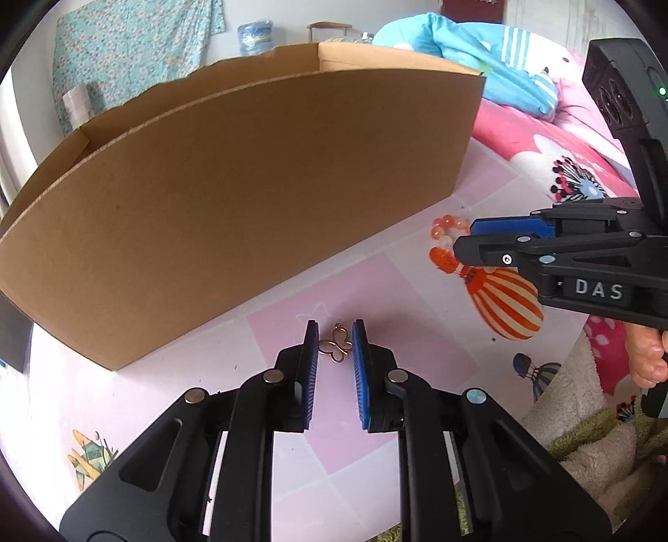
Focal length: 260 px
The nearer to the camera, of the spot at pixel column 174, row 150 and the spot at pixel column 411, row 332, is the spot at pixel column 174, row 150.
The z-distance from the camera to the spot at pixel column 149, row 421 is nine centimetres.
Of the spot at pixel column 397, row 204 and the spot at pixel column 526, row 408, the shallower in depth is the spot at pixel column 526, row 408.
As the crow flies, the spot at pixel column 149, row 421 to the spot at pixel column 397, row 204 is twenty centimetres.
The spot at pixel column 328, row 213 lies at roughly thirteen centimetres from the camera.
